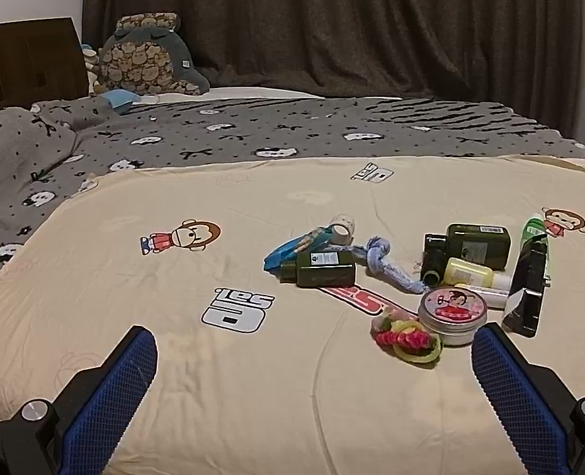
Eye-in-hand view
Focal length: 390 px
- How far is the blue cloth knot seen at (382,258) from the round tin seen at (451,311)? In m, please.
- 0.119 metres
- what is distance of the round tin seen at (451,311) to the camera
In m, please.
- 0.339 metres
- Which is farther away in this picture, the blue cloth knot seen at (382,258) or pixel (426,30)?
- pixel (426,30)
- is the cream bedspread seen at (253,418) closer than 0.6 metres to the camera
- yes
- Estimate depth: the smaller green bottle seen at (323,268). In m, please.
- 0.418 metres
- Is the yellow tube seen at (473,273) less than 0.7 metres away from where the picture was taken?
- yes
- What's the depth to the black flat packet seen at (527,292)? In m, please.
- 0.331 metres
